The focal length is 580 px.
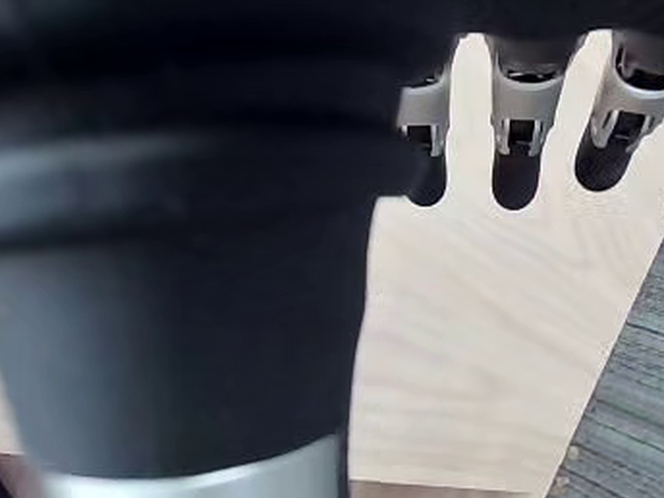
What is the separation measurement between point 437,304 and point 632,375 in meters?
0.344

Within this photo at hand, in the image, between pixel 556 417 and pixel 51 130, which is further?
pixel 556 417

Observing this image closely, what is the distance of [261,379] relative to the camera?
5.8 centimetres

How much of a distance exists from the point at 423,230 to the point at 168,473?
295 millimetres

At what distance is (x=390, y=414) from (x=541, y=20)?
31.1cm

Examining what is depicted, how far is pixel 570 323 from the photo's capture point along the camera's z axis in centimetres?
50.6

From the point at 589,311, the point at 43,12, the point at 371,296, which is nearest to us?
the point at 43,12

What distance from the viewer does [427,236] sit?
347 mm

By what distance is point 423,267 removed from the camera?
350 millimetres

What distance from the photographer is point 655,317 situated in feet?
1.906

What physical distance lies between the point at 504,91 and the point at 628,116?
31mm

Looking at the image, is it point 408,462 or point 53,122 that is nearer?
point 53,122

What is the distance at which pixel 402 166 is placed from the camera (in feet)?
0.216

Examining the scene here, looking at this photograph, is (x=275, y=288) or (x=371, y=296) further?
(x=371, y=296)

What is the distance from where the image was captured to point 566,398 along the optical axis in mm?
547

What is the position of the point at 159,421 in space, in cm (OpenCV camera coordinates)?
(-1.6, 1.7, 5.7)

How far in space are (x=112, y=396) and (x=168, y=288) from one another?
1.3 centimetres

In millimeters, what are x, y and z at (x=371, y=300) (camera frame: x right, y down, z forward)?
(22, 29, 327)

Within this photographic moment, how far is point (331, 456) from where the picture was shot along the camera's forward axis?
6.4cm

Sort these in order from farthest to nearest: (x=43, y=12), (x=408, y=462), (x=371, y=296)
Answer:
(x=408, y=462) → (x=371, y=296) → (x=43, y=12)

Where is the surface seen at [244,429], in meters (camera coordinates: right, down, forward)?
(-0.009, 0.018, 0.058)

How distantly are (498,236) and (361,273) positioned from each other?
34.6 centimetres

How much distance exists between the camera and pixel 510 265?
0.414 meters
